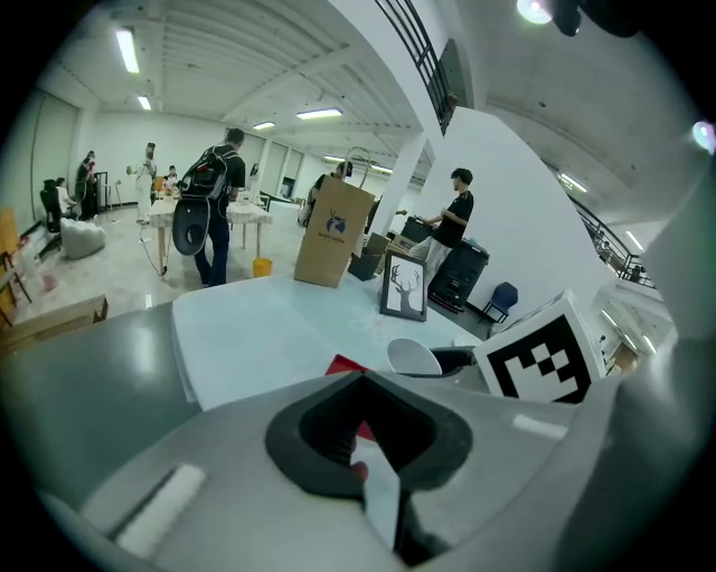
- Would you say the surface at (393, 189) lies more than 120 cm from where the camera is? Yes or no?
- Yes
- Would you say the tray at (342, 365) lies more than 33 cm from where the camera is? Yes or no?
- No
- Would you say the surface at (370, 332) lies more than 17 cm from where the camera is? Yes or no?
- Yes
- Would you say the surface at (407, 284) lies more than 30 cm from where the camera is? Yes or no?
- Yes
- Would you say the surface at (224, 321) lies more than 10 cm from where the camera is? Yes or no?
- Yes
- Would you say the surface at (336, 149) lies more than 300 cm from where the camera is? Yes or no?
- Yes
